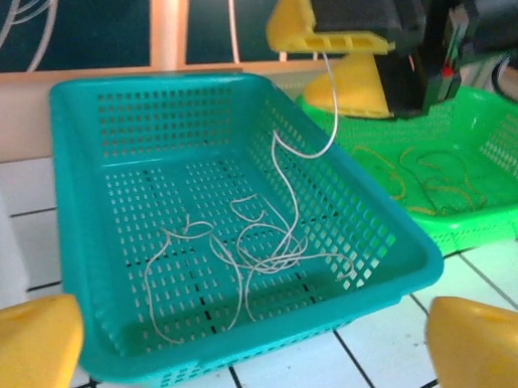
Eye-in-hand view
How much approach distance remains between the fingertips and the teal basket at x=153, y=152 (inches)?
That'd be 15.4 in.

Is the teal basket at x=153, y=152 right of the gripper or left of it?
Confirmed: left.

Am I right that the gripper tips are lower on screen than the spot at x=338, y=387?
No.

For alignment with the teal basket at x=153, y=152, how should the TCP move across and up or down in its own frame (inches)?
The gripper should go 4.8 in to the left and 5.0 in down.

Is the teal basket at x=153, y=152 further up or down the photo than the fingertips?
In the photo, the teal basket at x=153, y=152 appears further up.

